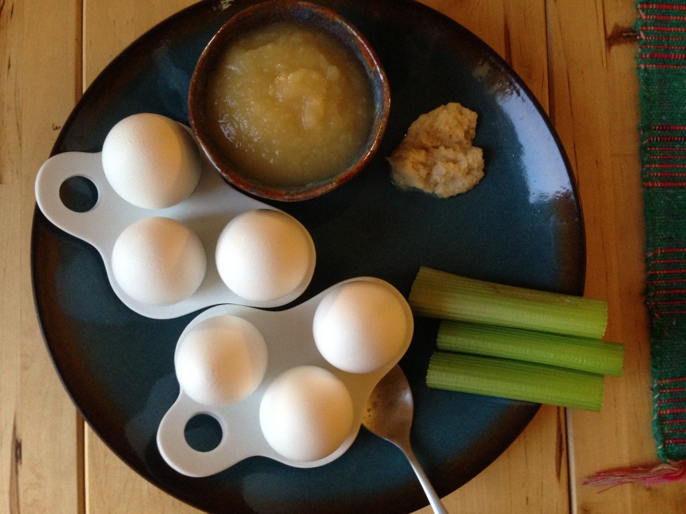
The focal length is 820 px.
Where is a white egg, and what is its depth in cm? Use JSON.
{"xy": [264, 255], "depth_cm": 35.7}
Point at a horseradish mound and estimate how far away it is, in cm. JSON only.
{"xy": [439, 152], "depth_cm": 39.3}
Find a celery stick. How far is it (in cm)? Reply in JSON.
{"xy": [506, 305], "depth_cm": 38.6}
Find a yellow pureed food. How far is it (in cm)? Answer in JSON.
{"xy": [291, 105], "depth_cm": 35.7}
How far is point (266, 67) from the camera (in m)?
0.359
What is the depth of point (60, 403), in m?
0.407
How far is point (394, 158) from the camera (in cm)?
39.5
